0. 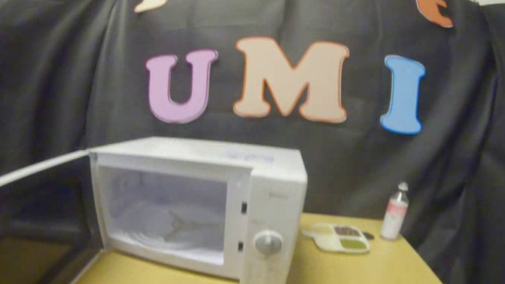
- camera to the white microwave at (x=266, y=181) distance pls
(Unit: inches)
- 12.9 in.
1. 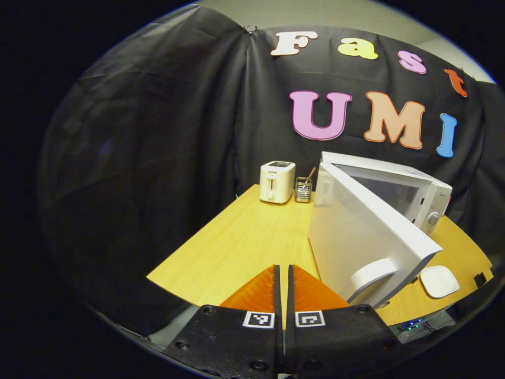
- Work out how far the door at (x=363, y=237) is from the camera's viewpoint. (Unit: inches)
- 6.8 in.
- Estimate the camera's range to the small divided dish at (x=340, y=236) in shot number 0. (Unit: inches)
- 22.0 in.
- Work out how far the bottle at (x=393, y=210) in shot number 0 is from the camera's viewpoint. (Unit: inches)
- 22.6 in.
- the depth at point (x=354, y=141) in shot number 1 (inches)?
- 26.2 in.
